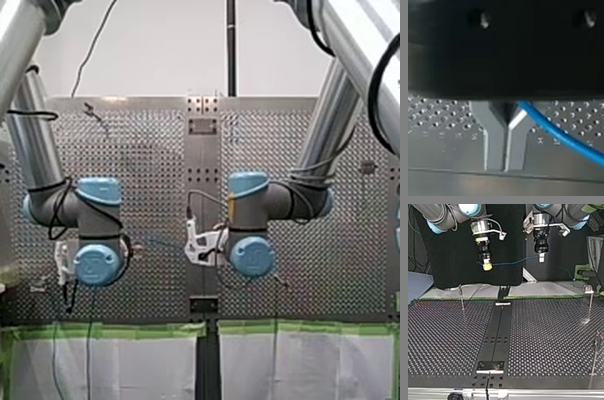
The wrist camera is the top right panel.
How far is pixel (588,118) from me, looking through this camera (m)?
Roughly 0.610 m from the viewpoint.
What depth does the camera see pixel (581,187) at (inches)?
21.0 in or so.
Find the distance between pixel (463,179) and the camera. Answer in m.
0.527 m from the camera.
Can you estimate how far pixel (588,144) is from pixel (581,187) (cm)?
6.6 cm or so.
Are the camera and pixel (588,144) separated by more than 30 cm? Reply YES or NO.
YES
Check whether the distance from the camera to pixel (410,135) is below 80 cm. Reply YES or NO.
YES
